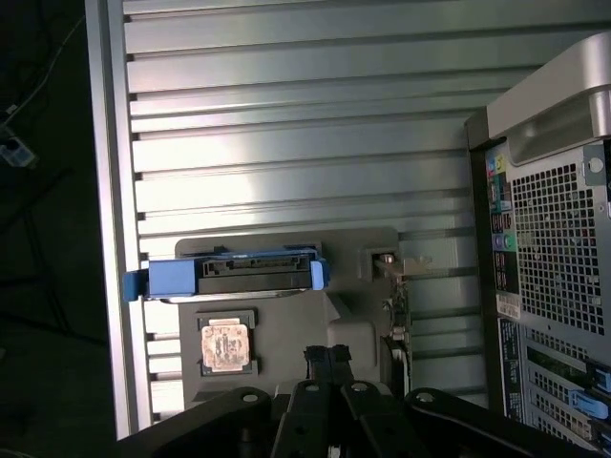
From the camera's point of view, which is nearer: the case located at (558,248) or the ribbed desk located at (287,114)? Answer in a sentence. Of the two, the case located at (558,248) and the ribbed desk located at (287,114), the one nearest the camera is the case.
